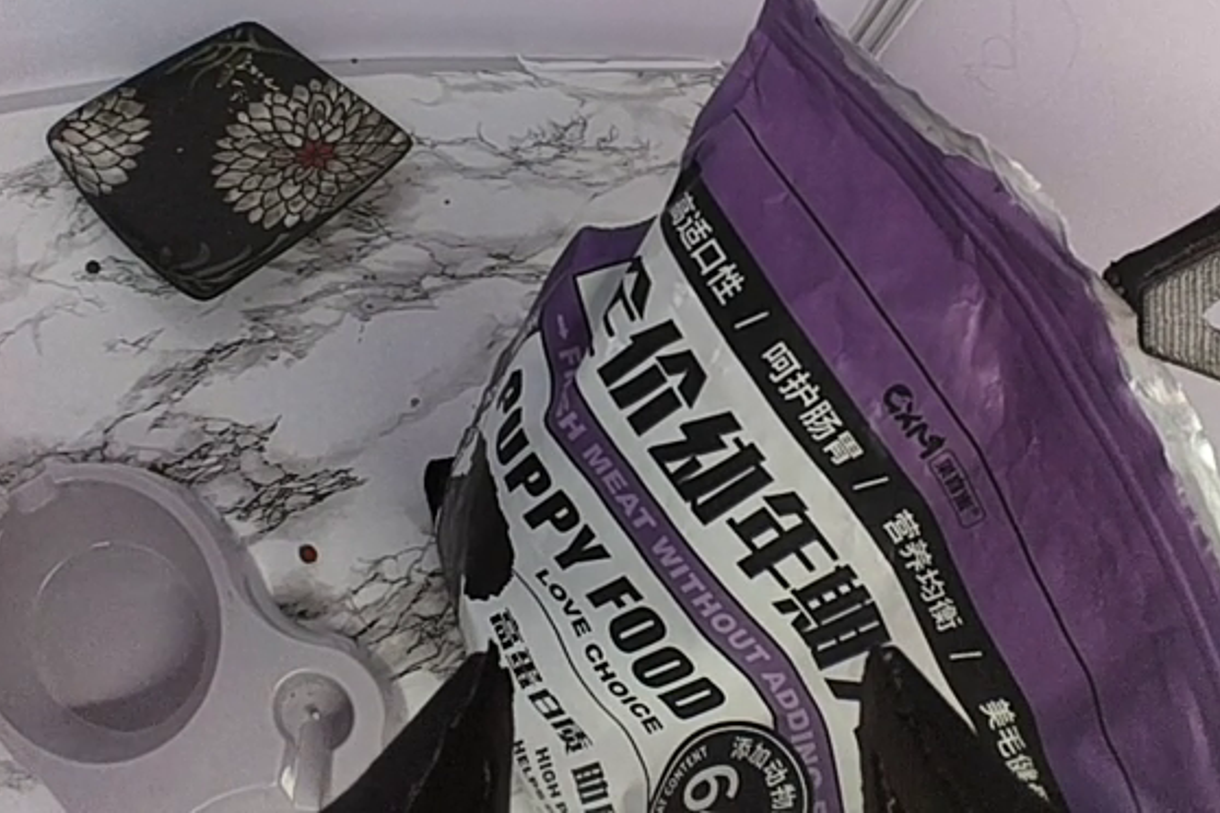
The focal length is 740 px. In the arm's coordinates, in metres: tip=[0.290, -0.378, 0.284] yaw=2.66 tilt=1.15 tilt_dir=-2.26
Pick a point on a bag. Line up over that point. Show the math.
Bag: pixel (807, 420)
Where the gripper would land: (444, 752)
Offset right in the image: about 0.052 m
Offset up in the image: about 0.075 m
Image right, in the arm's axes = (cos(yaw), sin(yaw)) = (cos(2.66), sin(2.66)) = (-0.886, 0.463)
Image up, in the arm's axes = (-sin(yaw), cos(yaw)) = (-0.463, -0.886)
Move = offset right * image right + offset up * image up = 0.052 * (-0.886, 0.463) + 0.075 * (-0.463, -0.886) = (-0.081, -0.042) m
New position = tip + move = (0.290, -0.378) + (-0.081, -0.042) = (0.209, -0.420) m
Distance to move = sqrt((-0.081)^2 + (-0.042)^2) = 0.091 m
Lined up before the move (within 0.02 m)? 0.091 >= 0.02, so no
